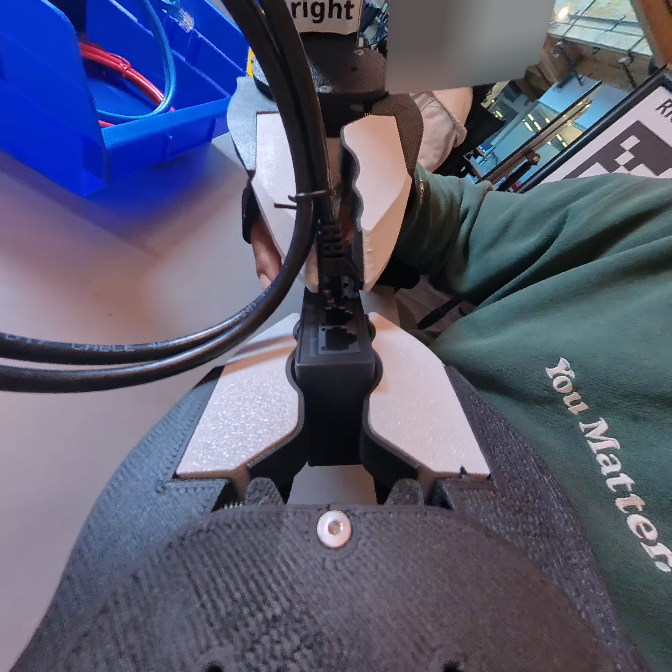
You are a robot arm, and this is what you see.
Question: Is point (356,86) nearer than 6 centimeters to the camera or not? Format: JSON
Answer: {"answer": false}

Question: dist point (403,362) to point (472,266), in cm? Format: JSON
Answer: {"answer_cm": 32.9}

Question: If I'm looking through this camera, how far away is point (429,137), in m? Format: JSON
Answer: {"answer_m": 0.954}

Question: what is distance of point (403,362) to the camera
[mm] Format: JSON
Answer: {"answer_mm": 95}

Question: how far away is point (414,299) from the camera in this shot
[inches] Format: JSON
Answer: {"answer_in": 86.9}

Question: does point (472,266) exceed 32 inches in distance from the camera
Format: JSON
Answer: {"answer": false}

